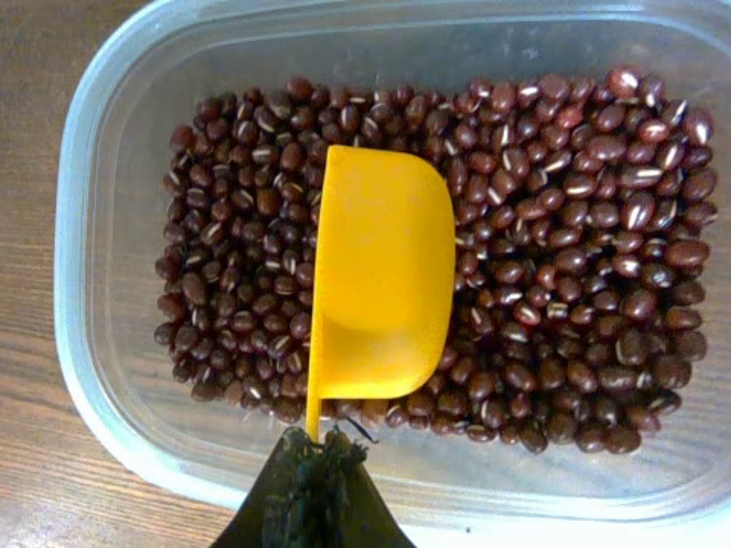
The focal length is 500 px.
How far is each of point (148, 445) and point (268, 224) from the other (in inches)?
2.55

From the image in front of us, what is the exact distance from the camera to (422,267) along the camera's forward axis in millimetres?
108

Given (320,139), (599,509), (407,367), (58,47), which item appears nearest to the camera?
(407,367)

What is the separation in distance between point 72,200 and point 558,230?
120mm

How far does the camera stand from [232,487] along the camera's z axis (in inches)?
4.31

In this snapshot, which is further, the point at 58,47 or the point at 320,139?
the point at 58,47

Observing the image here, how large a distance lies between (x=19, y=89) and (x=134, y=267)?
0.101 m

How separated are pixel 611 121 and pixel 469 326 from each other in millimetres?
60

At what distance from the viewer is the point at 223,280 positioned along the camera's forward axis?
137mm

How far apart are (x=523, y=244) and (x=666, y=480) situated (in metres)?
0.092

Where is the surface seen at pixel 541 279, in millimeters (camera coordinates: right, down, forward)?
(45, 1, 133)

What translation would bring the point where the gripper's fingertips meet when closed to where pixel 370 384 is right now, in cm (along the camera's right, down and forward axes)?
(1.0, -1.1, 1.3)

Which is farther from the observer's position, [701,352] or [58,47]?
[58,47]

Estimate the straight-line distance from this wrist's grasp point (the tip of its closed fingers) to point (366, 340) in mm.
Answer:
25

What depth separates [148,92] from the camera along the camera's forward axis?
0.118 meters

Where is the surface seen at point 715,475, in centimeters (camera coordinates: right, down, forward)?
(10.6, 6.2, 16.0)

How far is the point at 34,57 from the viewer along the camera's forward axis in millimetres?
195

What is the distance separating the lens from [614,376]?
12.1 centimetres

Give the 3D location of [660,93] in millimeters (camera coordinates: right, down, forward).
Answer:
(66, -40, 116)

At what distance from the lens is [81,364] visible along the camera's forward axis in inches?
4.39

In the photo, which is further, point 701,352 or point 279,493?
point 701,352

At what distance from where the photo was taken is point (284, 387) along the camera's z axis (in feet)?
0.442

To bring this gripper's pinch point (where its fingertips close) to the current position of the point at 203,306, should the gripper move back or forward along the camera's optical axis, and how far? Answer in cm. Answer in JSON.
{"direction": "forward", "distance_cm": 4.3}

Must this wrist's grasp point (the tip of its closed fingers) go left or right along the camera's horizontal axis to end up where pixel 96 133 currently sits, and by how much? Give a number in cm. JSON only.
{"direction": "left", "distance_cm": 5.5}

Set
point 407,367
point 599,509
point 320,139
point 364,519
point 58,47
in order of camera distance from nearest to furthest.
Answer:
point 364,519 → point 407,367 → point 320,139 → point 599,509 → point 58,47

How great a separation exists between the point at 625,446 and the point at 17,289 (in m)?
0.224

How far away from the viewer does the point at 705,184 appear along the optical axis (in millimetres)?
116
